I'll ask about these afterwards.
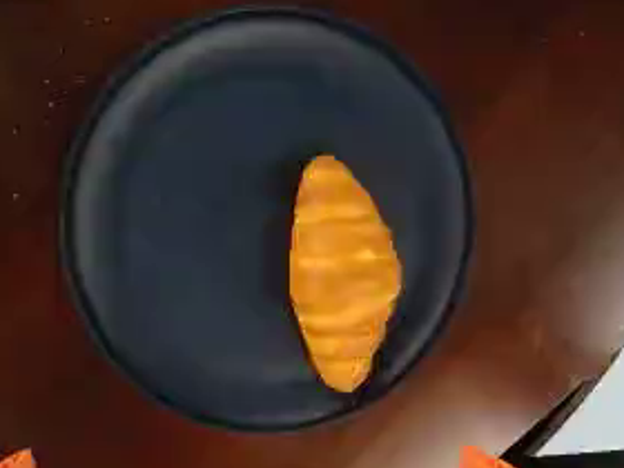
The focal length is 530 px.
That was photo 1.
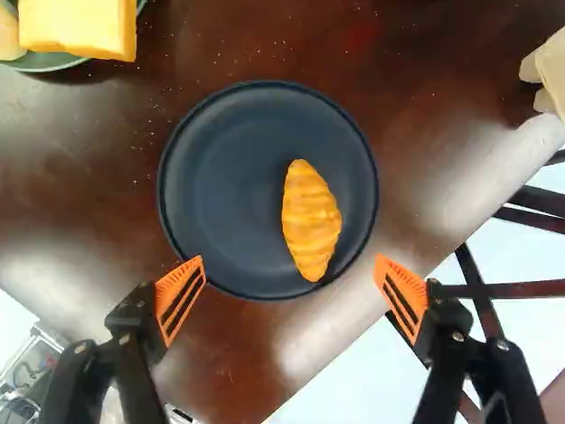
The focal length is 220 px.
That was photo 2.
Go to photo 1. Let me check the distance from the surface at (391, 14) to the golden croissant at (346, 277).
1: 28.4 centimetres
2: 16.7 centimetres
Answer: 2
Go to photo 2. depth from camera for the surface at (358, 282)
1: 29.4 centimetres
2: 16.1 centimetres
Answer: 1
